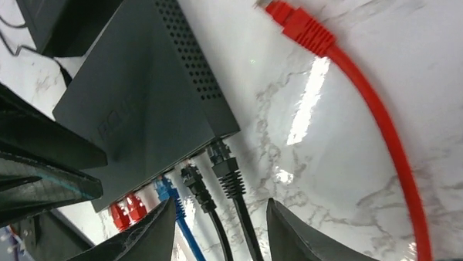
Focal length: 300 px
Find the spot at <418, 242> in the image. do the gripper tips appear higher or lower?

higher

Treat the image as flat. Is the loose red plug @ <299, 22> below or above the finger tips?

above

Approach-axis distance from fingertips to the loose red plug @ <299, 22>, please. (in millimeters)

55 millimeters

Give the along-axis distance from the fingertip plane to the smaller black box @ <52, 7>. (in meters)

0.135 meters

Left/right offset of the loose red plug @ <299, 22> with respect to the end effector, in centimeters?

right by 3.6 centimeters

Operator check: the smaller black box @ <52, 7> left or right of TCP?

left

